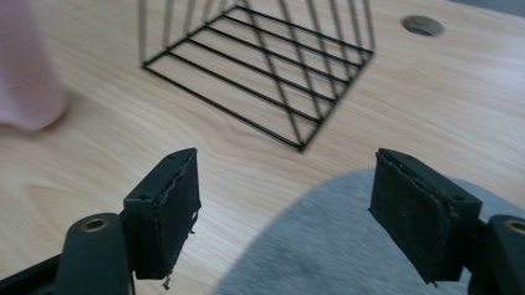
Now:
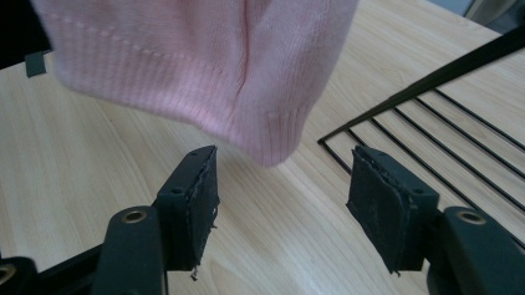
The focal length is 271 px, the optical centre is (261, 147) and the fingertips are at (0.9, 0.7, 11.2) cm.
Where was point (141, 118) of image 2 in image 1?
out of view
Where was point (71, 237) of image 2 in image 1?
out of view
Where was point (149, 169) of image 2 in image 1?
out of view
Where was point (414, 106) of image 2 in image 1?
[227, 23]
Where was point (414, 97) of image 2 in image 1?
[223, 16]
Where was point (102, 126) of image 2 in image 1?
out of view
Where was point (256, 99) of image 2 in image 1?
out of view
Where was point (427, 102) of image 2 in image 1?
[238, 18]
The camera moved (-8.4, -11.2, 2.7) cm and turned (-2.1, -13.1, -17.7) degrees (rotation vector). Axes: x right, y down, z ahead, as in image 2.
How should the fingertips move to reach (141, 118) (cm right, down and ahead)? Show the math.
Same point in image 1: out of view, so can't triangulate
Depth by eye ≈ 28.6 cm
Right of the camera = (x − centre x) × depth ÷ focal length = (141 − 261) × 28.6 ÷ 271 = -12.7 cm
Down from the camera = (y − centre y) × depth ÷ focal length = (118 − 147) × 28.6 ÷ 271 = -3.1 cm
Offset = (right, down, depth) − fingertips = (-12.7, -3.1, 28.6) − (0.9, 0.7, 11.2) = (-13.6, -3.8, 17.4) cm
Would the fingertips close on that exact spot? no
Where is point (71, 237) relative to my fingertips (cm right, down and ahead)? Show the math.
Same point in image 1: out of view, so can't triangulate
Depth by eye ≈ 21.4 cm
Right of the camera ≈ -15.2 cm
Down from the camera ≈ 7.1 cm
Offset = (right, down, depth) − fingertips = (-15.2, 7.1, 21.4) − (0.9, 0.7, 11.2) = (-16.1, 6.4, 10.2) cm
Would the fingertips close on that exact spot? no
